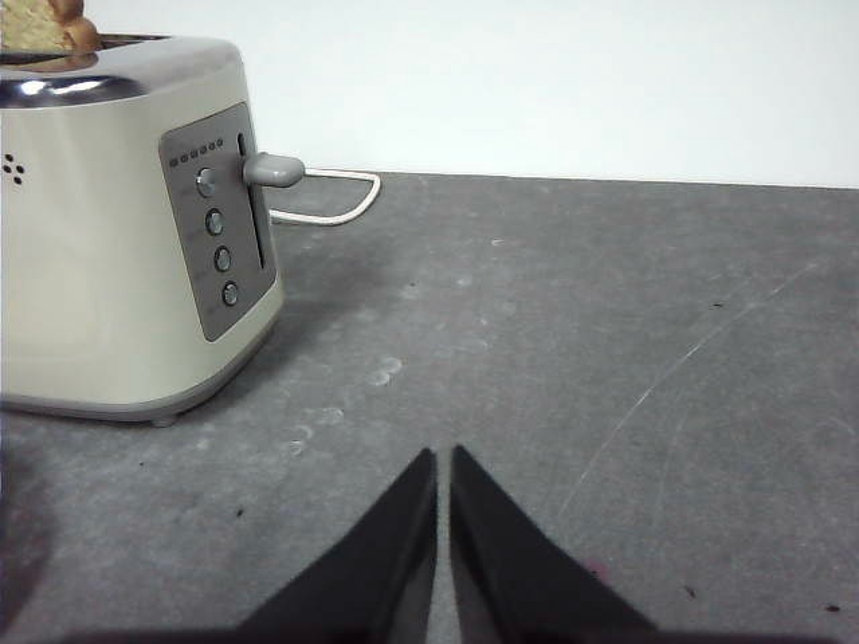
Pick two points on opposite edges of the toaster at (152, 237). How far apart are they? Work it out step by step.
Real size ≈ 19.8 cm
Edges: (152, 36), (152, 420)
Size in the image = 420 - 36 = 384 px
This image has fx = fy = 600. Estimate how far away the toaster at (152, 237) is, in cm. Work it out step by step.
Depth = focal length * real size / size in the image = 600 * 19.8 / 384 = 30.9 cm
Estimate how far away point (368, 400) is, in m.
0.350
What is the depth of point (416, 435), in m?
0.324
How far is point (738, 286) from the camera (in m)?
0.466
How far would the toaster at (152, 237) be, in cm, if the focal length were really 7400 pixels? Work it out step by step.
Depth = focal length * real size / size in the image = 7400 * 19.8 / 384 = 381.6 cm
